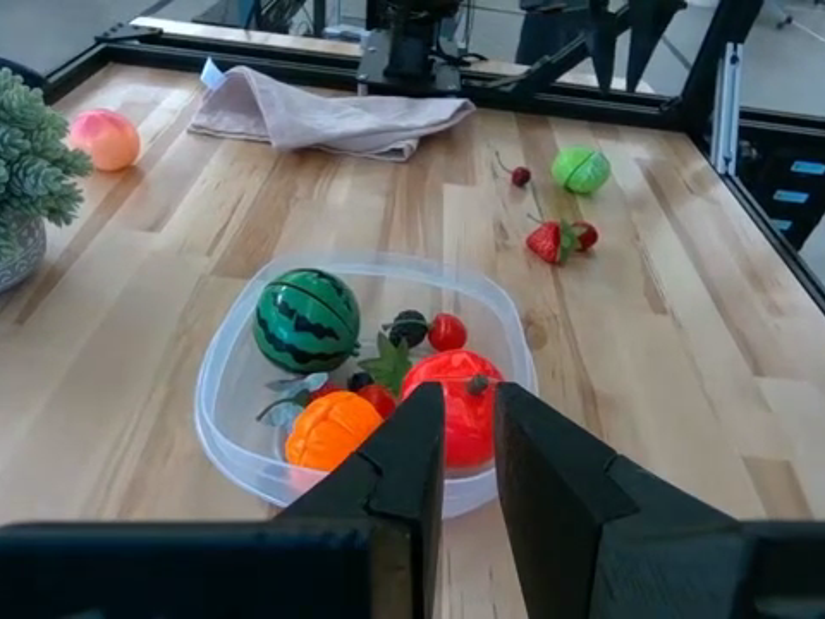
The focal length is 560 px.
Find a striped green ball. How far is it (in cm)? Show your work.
Location: (305, 318)
Edge pixels: (305, 269), (305, 375)
Size in pixels = 375 − 269 = 106 px
Actual size ≈ 6.2 cm
Depth = focal length × actual size ÷ size in pixels = 560 × 6.2 ÷ 106 = 32.8 cm
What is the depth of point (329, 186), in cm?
52.7
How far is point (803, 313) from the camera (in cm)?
45.3
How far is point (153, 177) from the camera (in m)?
0.51
